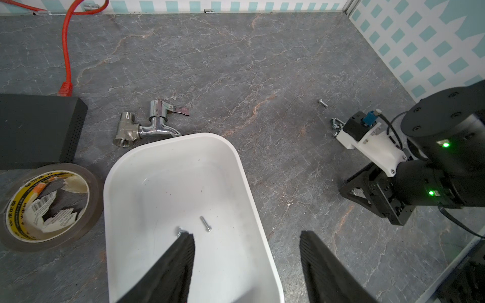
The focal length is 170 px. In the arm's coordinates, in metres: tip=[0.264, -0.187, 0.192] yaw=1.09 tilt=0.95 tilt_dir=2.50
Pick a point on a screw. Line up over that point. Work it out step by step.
Screw: at (208, 227)
Where the gripper would land: (219, 239)
Gap right in the picture ≈ -0.017 m
Gap up in the picture ≈ 0.015 m
Picture right, in the arm's axes = (cos(yaw), sin(yaw)) = (cos(1.09), sin(1.09)) = (0.462, 0.887)
Picture up, in the arm's axes = (-sin(yaw), cos(yaw)) = (-0.887, 0.462)
Move = gap right * picture right + gap up * picture up = -0.017 * (0.462, 0.887) + 0.015 * (-0.887, 0.462) = (-0.021, -0.008) m
Target = tip + move = (0.264, -0.187) + (-0.021, -0.008) = (0.243, -0.195) m
Distance to move = sqrt((-0.021)^2 + (-0.008)^2) = 0.022 m
Already lined up (within 0.02 m)? 0.022 >= 0.02, so no
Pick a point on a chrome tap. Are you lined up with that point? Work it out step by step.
Chrome tap: at (130, 131)
Where the gripper would land: (219, 239)
Gap right in the picture ≈ -0.148 m
Gap up in the picture ≈ 0.141 m
Picture right, in the arm's axes = (cos(yaw), sin(yaw)) = (cos(1.09), sin(1.09)) = (0.462, 0.887)
Picture up, in the arm's axes = (-sin(yaw), cos(yaw)) = (-0.887, 0.462)
Move = gap right * picture right + gap up * picture up = -0.148 * (0.462, 0.887) + 0.141 * (-0.887, 0.462) = (-0.193, -0.066) m
Target = tip + move = (0.264, -0.187) + (-0.193, -0.066) = (0.071, -0.253) m
Distance to move = sqrt((-0.193)^2 + (-0.066)^2) = 0.204 m
Lined up (within 0.02 m)? 0.204 >= 0.02, so no
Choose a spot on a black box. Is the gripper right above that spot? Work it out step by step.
Black box: at (53, 137)
Where the gripper would land: (219, 239)
Gap right in the picture ≈ -0.237 m
Gap up in the picture ≈ 0.120 m
Picture right, in the arm's axes = (cos(yaw), sin(yaw)) = (cos(1.09), sin(1.09)) = (0.462, 0.887)
Picture up, in the arm's axes = (-sin(yaw), cos(yaw)) = (-0.887, 0.462)
Move = gap right * picture right + gap up * picture up = -0.237 * (0.462, 0.887) + 0.120 * (-0.887, 0.462) = (-0.216, -0.155) m
Target = tip + move = (0.264, -0.187) + (-0.216, -0.155) = (0.048, -0.342) m
Distance to move = sqrt((-0.216)^2 + (-0.155)^2) = 0.266 m
Lined up (within 0.02 m)? 0.266 >= 0.02, so no
